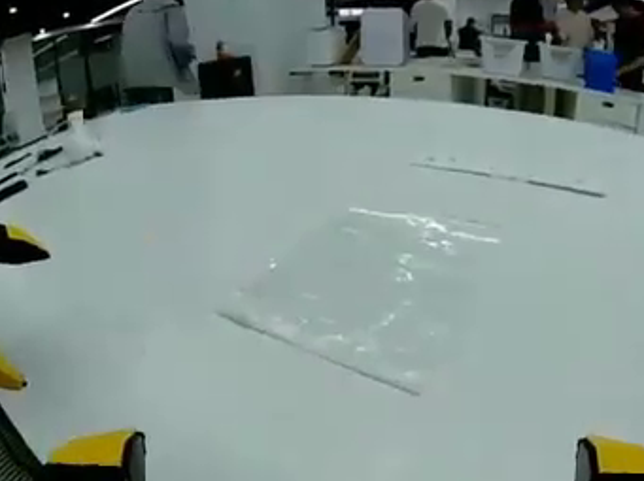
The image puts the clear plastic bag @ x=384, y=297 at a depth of 31.0 cm.
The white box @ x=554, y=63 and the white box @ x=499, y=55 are 43.0 cm apart.
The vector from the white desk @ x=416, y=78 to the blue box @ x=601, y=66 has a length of 120.0 cm.
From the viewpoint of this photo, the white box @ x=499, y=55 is 210.5 cm away.
